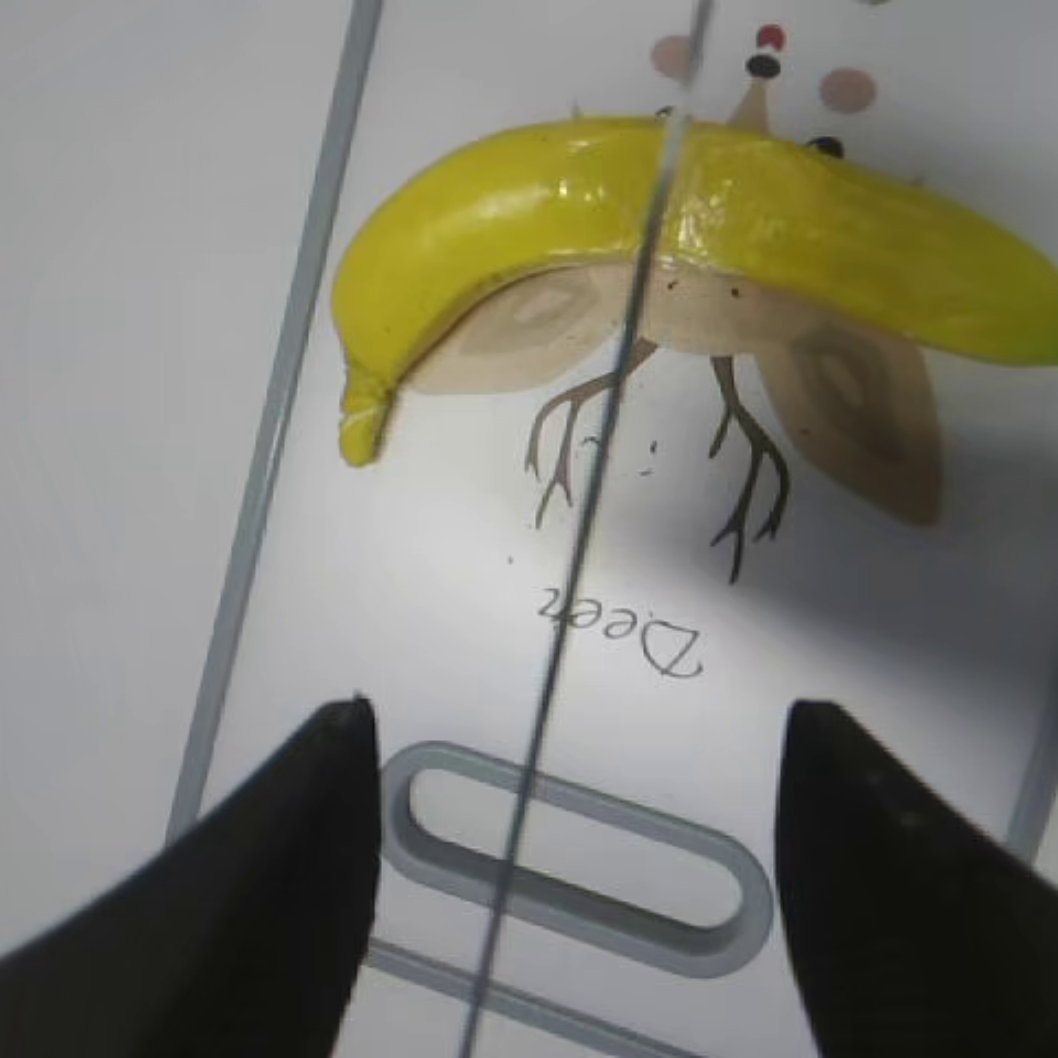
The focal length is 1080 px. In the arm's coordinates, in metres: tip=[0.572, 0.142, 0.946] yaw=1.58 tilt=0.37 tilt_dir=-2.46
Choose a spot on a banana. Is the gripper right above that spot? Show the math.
Banana: at (765, 210)
Where the gripper would land: (715, 579)
Offset right in the image ≈ 0.012 m
Offset up in the image ≈ 0.088 m
Image right, in the arm's axes = (cos(yaw), sin(yaw)) = (cos(1.58), sin(1.58)) = (-0.009, 1.000)
Image up, in the arm's axes = (-sin(yaw), cos(yaw)) = (-1.000, -0.009)
Move = offset right · image right + offset up · image up = 0.012 · (-0.009, 1.000) + 0.088 · (-1.000, -0.009) = (-0.088, 0.011) m
New position = tip + move = (0.572, 0.142) + (-0.088, 0.011) = (0.484, 0.153) m
Length of the move = √((-0.088)² + 0.011²) = 0.089 m
Lined up (within 0.02 m)? 0.089 ≥ 0.02, so no
